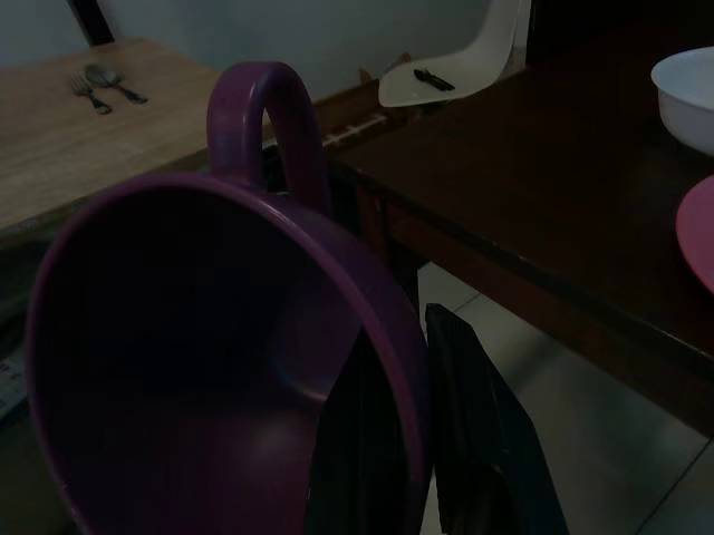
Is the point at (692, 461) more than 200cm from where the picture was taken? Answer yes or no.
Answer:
No
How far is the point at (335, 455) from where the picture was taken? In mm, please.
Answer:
Close to 64mm.
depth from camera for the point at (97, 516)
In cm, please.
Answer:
Roughly 9.0cm from the viewpoint.
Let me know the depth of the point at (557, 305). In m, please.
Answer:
Roughly 0.307m.
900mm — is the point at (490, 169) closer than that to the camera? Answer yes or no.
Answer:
Yes
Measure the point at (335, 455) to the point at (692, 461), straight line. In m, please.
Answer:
They're about 1.017m apart.
